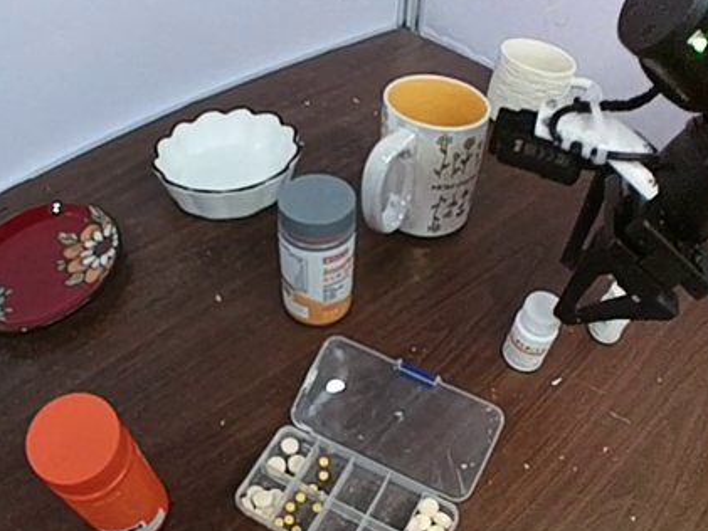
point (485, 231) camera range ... 52cm
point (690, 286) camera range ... 27cm
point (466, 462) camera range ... 34cm
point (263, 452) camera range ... 34cm
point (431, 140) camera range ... 42cm
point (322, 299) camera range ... 41cm
